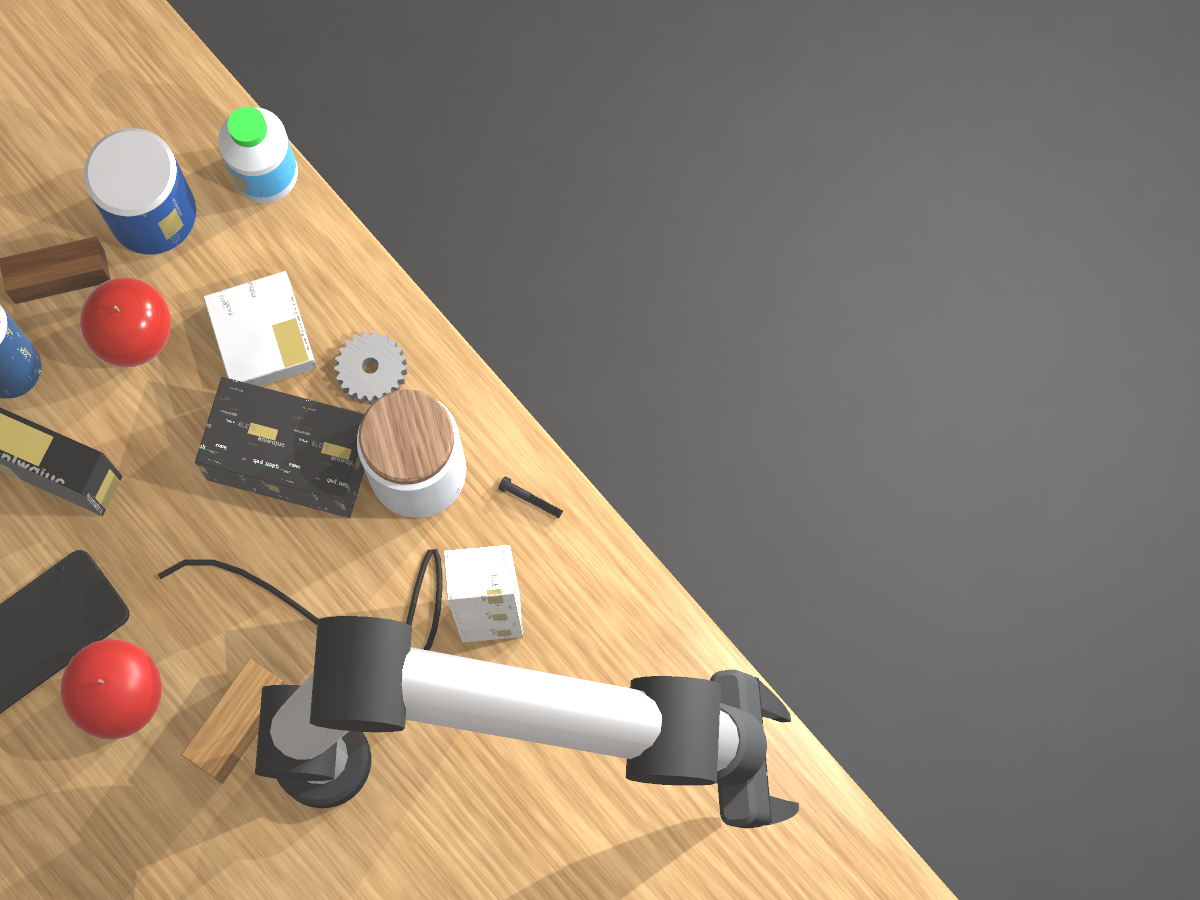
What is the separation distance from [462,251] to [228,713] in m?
1.008

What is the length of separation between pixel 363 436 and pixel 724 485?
36.63 inches

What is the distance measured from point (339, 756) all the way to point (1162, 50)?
1479 mm

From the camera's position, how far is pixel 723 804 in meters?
1.788

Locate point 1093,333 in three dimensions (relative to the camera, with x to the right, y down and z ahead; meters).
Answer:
(0.551, -0.130, 2.925)

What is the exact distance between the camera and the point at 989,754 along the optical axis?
2.818 m

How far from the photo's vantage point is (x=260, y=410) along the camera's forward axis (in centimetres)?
208.4

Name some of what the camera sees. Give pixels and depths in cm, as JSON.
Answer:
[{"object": "gear", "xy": [365, 355], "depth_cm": 214.7}]

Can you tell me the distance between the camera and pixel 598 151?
117.22 inches

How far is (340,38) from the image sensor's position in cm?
301.1

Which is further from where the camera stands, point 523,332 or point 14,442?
point 523,332

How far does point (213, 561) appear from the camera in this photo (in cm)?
212.0

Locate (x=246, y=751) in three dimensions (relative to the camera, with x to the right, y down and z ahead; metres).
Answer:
(-0.282, 0.240, 2.089)

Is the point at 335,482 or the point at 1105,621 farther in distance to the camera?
the point at 1105,621

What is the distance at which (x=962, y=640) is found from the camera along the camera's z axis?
2846 millimetres

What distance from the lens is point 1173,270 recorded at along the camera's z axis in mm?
2941

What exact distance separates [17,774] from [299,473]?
330 millimetres
